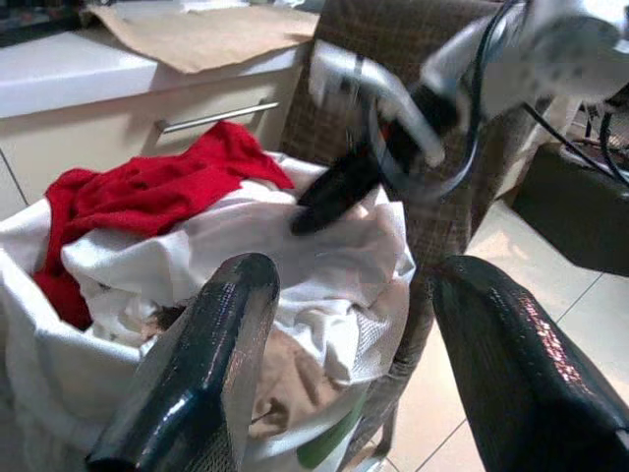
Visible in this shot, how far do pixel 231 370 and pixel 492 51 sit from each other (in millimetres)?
293

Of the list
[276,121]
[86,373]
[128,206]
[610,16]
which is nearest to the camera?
[610,16]

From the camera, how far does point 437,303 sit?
0.326 ft

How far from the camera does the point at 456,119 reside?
0.304 meters

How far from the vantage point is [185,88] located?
0.601 metres

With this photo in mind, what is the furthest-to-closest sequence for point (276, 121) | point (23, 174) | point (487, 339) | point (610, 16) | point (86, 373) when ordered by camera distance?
point (276, 121) > point (23, 174) > point (86, 373) > point (610, 16) > point (487, 339)

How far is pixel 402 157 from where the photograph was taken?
322 millimetres

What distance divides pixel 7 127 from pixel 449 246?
0.569 m

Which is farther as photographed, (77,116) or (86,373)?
(77,116)

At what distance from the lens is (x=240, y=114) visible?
0.673 m

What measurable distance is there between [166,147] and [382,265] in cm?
44.2

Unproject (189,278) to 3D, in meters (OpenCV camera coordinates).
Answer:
(-0.102, 0.033, 0.315)

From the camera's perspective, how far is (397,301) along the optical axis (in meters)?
0.349

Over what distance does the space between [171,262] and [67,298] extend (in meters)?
0.131

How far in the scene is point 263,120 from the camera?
71.8cm

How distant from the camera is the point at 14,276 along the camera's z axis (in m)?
0.324

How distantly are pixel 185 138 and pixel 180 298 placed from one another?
0.405 meters

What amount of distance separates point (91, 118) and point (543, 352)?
611mm

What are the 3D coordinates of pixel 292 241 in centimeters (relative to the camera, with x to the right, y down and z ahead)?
(-2.3, 0.4, 35.4)

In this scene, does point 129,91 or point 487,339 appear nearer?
point 487,339

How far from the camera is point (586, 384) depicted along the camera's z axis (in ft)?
0.190

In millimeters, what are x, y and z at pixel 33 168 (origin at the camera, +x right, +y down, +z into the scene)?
(-374, -91, 520)

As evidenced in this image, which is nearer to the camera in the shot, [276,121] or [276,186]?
[276,186]
